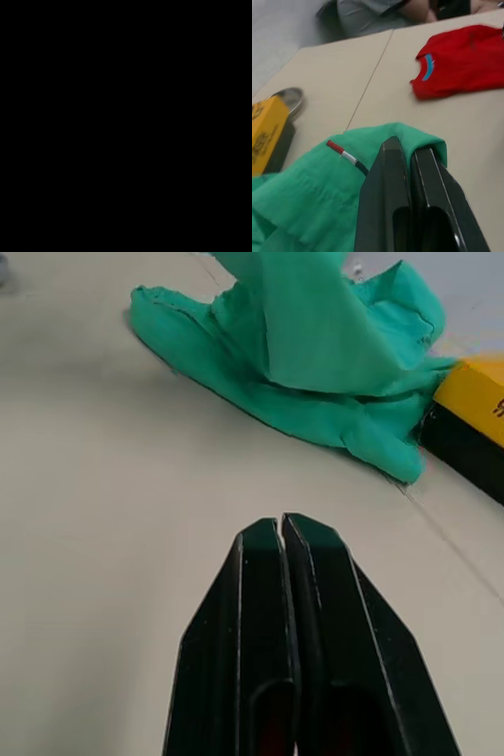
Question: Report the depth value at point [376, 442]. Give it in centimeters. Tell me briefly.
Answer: 36.0 centimetres or so.

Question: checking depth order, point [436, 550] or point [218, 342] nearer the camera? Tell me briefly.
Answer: point [436, 550]

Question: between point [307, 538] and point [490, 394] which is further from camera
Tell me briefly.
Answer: Probably point [490, 394].

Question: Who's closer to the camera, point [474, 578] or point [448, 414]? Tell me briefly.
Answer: The closer one is point [474, 578].

